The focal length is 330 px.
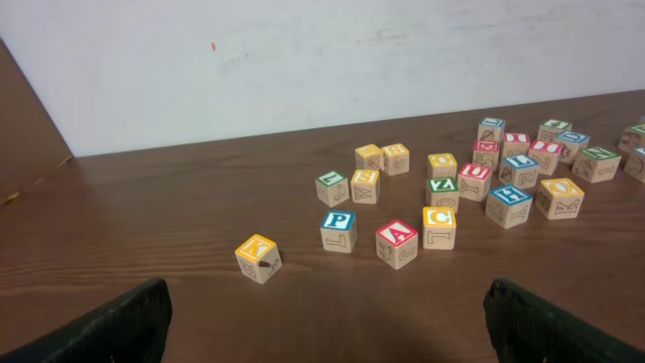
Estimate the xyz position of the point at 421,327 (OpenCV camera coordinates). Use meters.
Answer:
(0.076, 0.115, 0.257)

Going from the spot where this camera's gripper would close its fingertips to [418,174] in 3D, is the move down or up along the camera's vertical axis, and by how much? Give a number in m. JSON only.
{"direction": "up", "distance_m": 0.043}

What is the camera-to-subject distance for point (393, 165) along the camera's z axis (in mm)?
439

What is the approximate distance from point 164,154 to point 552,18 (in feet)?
2.324

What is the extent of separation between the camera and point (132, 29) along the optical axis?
21.07 inches

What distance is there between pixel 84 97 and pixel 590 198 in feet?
2.600

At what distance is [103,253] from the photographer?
0.387 metres

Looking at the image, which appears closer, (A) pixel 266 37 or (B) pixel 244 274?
(B) pixel 244 274

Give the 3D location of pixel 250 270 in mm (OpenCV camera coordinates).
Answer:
(-72, 86, 314)

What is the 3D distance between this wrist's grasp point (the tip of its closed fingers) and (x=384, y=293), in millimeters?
210

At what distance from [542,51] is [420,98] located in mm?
210

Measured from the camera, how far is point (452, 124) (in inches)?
22.07

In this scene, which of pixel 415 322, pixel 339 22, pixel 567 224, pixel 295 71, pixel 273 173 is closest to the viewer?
pixel 415 322

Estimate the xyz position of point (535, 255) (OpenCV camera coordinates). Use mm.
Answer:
(195, 69, 301)

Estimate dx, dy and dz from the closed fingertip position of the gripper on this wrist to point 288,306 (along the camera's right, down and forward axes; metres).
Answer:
(-0.031, 0.077, 0.196)

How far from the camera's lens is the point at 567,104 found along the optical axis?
0.564 meters

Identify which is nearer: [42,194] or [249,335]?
[249,335]

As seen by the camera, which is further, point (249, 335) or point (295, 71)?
point (295, 71)

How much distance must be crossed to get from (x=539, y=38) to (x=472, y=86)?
12.3 centimetres

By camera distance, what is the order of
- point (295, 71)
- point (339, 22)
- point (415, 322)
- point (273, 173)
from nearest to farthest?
point (415, 322)
point (273, 173)
point (339, 22)
point (295, 71)

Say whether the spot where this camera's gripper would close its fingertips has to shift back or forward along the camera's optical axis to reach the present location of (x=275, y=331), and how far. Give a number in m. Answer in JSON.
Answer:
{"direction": "forward", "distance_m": 0.176}

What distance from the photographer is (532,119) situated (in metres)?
0.534

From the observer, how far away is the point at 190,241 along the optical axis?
0.385 m

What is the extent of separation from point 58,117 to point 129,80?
6.85 inches

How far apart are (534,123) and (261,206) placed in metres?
0.449

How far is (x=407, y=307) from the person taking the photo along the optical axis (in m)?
0.274

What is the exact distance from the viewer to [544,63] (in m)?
0.556
